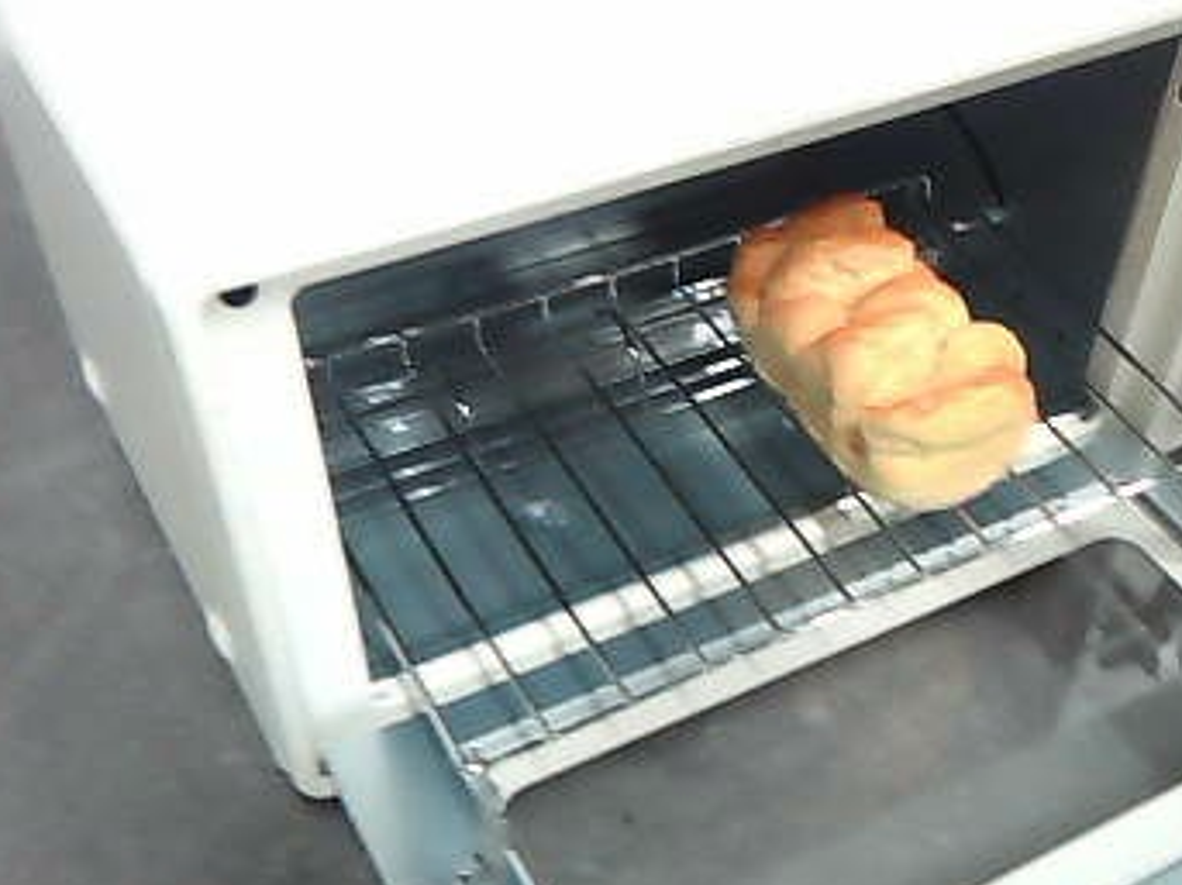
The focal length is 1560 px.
Q1. Grasp planning: width of the bread? I need it in mm.
A1. 58

Q2. Can you tell how far the oven is from the camera? I need it in mm.
A2. 366

Q3. Tell me the distance from the viewpoint to the bread. I need it in mm.
A3. 425

